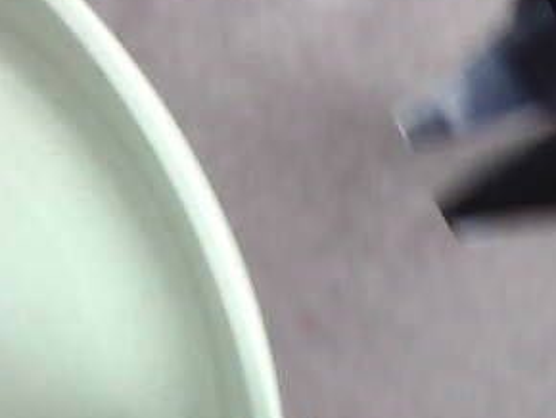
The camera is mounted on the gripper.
Work out how far pixel (100, 246) is from the camera's viewpoint.
(A) 15.1 cm
(B) 33.2 cm
(C) 10.1 cm
(D) 22.4 cm
A
Tell me the distance from the camera to pixel (79, 50).
(A) 20.8 cm
(B) 12.6 cm
(C) 4.6 cm
(D) 7.6 cm
B
I'd like the distance from the camera to pixel (342, 248).
(A) 288.8 cm
(B) 70.9 cm
(C) 143.1 cm
B
Which has more distance from the camera: pixel (370, 171) or pixel (231, 388)?
(A) pixel (370, 171)
(B) pixel (231, 388)
A
Judging by depth only, is pixel (514, 417) nearer to the viewer than pixel (160, 186)?
(A) Yes
(B) No
B
Measure the straight-line distance from pixel (100, 246) to pixel (79, 50).
(A) 2.0 cm
(B) 3.8 cm
B
Work out how far pixel (160, 186) is from pixel (342, 248).
(A) 58.4 cm
(B) 36.5 cm
A
